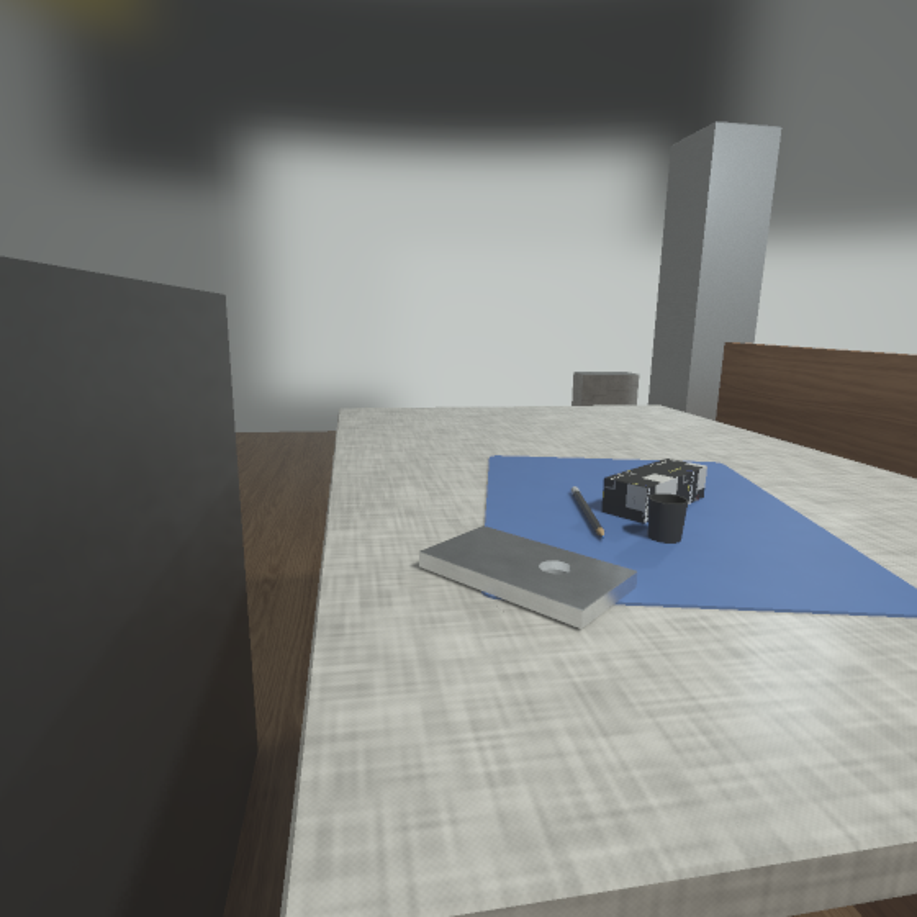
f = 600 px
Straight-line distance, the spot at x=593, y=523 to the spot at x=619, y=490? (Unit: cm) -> 5.1
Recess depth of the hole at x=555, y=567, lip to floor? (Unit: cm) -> 0.6
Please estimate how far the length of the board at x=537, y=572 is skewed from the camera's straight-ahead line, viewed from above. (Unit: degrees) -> 50
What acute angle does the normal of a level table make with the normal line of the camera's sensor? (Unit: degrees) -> 77
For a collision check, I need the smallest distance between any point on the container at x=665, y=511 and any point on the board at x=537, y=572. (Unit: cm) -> 9.1
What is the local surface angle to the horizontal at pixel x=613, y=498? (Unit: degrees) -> 90
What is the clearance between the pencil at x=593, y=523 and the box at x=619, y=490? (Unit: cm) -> 1.1
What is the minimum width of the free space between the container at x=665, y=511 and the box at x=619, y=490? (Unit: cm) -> 1.8
